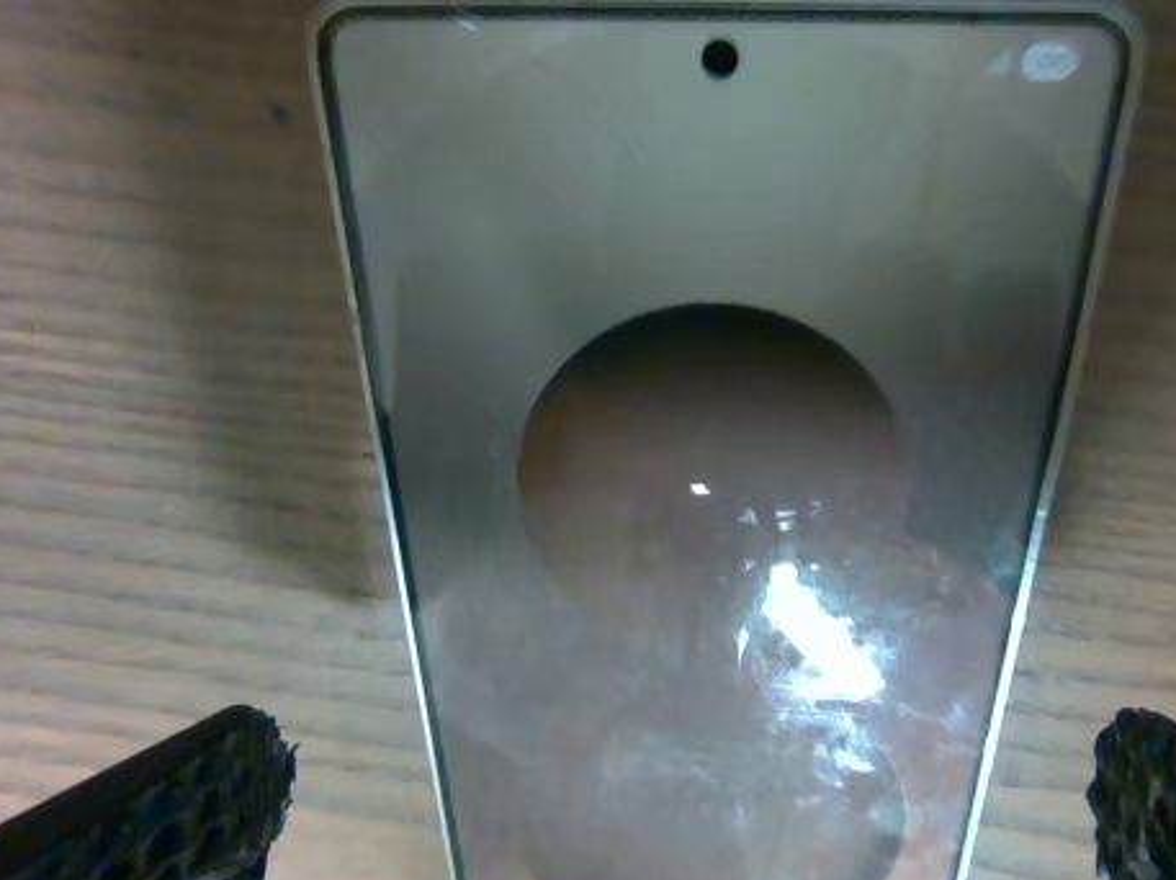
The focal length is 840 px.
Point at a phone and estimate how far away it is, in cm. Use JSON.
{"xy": [726, 220], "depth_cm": 8.3}
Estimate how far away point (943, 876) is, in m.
0.129
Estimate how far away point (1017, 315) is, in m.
0.089
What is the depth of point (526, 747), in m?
0.116
